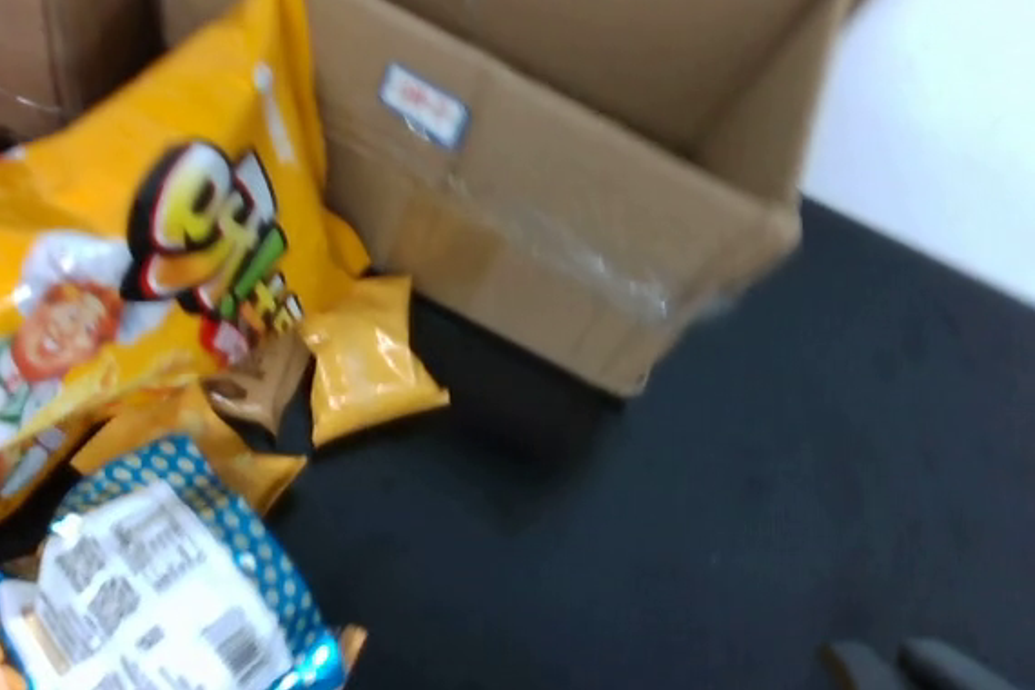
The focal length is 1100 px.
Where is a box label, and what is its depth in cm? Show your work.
Location: (425, 102)
Endpoints: (381, 82), (466, 133)
Apparent size = √((466 - 381)² + (133 - 82)²) = 99 px
True size ≈ 4.2 cm
Distance from the camera = focal length · true size / apparent size = 1100 · 4.2 / 99 = 46.7 cm
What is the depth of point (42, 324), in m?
0.42
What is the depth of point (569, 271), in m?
0.51
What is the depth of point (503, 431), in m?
0.58
